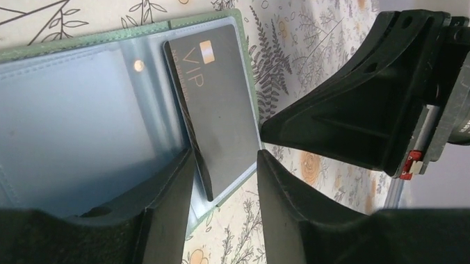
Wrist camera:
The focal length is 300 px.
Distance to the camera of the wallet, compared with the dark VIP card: closer.
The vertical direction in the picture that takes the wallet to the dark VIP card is up.
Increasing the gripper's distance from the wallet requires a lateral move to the right.
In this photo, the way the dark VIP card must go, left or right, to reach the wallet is left.
